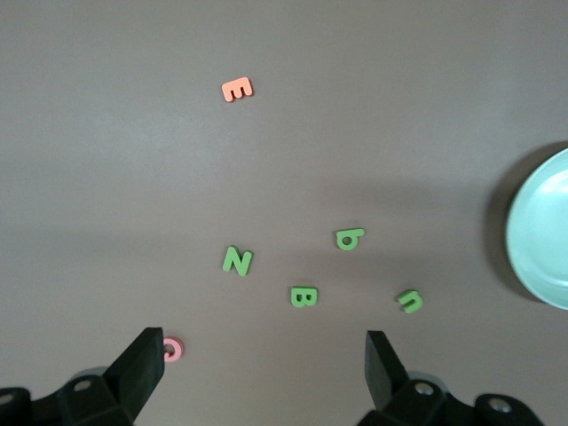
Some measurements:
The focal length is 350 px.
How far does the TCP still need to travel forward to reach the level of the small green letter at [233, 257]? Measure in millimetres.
253 millimetres

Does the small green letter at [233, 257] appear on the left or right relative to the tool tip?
left

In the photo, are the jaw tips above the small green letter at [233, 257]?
no

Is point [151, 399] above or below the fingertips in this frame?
below

